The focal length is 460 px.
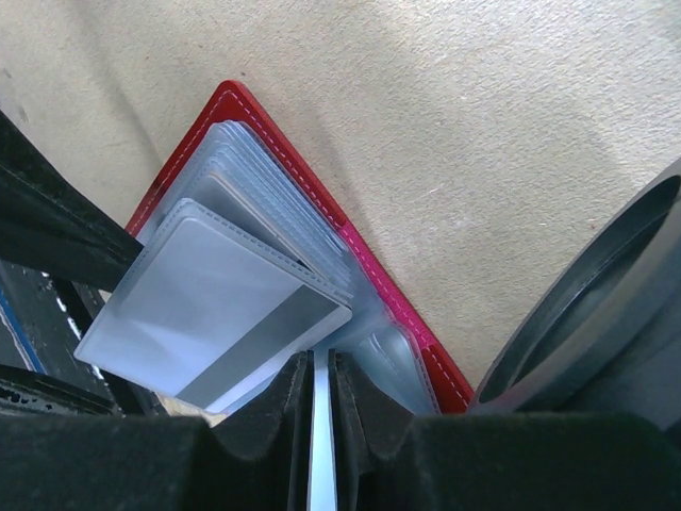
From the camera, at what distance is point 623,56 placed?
0.315ft

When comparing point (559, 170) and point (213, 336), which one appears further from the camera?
point (213, 336)

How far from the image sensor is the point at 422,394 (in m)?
0.137

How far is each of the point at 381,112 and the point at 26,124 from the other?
192 mm

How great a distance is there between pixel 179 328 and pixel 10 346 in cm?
21.5

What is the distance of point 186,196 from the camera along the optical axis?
5.25 inches

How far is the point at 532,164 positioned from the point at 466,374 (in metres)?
0.061

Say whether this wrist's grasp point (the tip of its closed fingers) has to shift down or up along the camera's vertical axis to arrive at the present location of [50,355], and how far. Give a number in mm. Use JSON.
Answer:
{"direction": "down", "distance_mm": 22}

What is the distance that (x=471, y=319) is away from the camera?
129 mm

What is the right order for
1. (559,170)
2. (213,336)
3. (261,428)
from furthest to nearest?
(213,336) → (559,170) → (261,428)

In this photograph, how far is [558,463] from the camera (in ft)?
0.104

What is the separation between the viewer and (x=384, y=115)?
0.126 m

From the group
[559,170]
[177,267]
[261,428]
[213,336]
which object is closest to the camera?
[261,428]

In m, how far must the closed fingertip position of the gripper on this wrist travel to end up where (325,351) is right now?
0.007

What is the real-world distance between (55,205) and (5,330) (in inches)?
8.76

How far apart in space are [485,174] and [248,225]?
0.064 metres

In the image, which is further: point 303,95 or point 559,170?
point 303,95

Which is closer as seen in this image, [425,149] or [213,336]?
[425,149]

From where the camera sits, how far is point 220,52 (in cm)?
14.8

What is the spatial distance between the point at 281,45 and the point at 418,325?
92 millimetres

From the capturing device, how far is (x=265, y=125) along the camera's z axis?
0.464 feet

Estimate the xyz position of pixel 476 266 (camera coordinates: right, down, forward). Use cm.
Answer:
(3.6, 0.3, 12.4)

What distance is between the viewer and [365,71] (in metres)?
0.125

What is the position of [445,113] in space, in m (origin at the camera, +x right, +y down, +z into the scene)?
(0.026, -0.036, 0.117)

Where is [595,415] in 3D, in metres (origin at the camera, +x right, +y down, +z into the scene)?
(0.019, 0.012, 0.034)

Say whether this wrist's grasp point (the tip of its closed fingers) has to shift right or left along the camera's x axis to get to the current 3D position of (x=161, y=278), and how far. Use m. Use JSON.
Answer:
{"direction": "left", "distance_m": 0.045}

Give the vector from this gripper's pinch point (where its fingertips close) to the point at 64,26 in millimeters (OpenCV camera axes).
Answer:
(-107, -131, 39)
